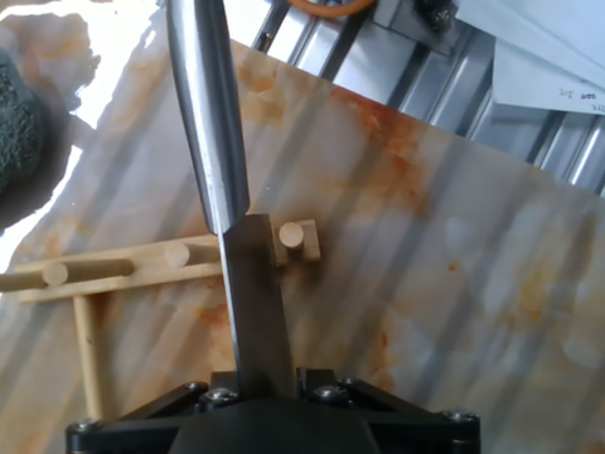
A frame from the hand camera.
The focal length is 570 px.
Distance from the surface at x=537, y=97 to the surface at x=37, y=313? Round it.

11 in

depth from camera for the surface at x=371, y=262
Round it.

12 in

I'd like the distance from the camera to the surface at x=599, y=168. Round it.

12 in

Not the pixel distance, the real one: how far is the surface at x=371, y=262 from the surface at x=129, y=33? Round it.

7 in

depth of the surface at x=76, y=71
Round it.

12 in

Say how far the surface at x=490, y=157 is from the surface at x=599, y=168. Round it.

2 in

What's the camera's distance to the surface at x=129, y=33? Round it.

12 in

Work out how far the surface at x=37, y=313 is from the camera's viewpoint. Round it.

12 in

